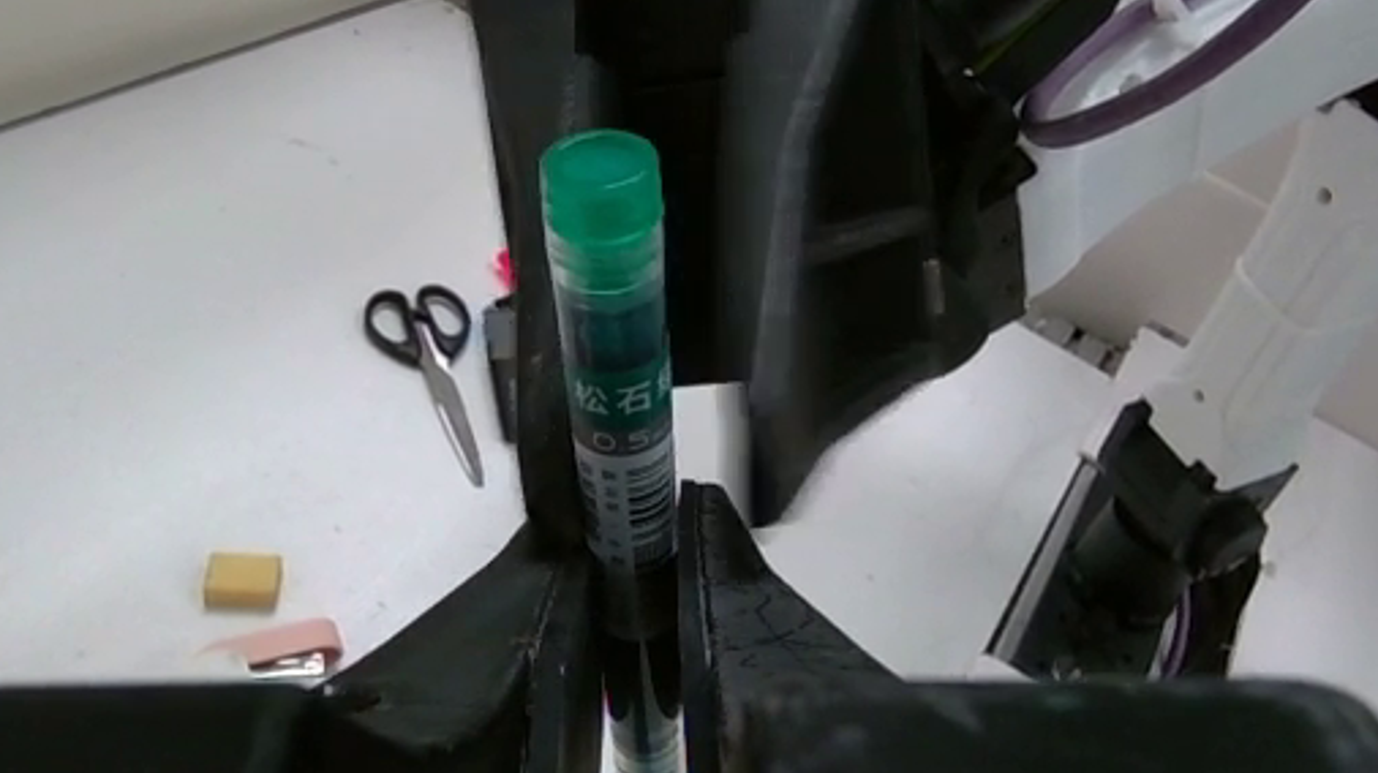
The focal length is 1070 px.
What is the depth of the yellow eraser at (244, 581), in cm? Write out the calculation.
Real size: about 3.4 cm
Opposite edges: (205, 581), (281, 581)
Size in pixels = 281 - 205 = 76 px
Depth = focal length * real size / size in pixels = 1070 * 3.4 / 76 = 47.9 cm
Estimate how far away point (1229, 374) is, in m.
0.489
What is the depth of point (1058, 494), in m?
0.694
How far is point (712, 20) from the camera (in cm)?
16.8
